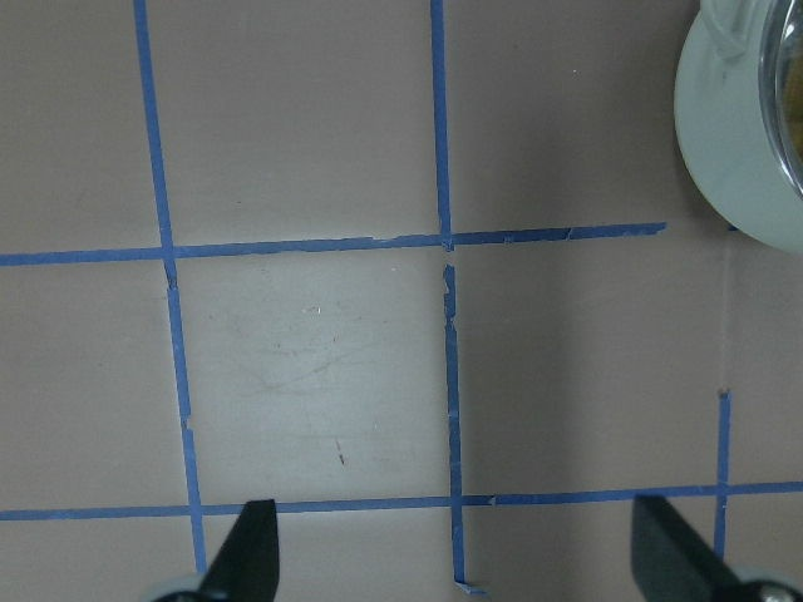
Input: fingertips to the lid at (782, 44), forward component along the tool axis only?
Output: Approximately 8.0 inches.
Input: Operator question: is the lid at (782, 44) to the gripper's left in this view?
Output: no
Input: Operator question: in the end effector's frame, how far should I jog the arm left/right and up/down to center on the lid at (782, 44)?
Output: 8.4 inches right; 7.5 inches up.
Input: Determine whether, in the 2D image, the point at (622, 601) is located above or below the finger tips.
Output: Below.
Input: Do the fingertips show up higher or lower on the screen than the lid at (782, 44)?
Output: Lower.
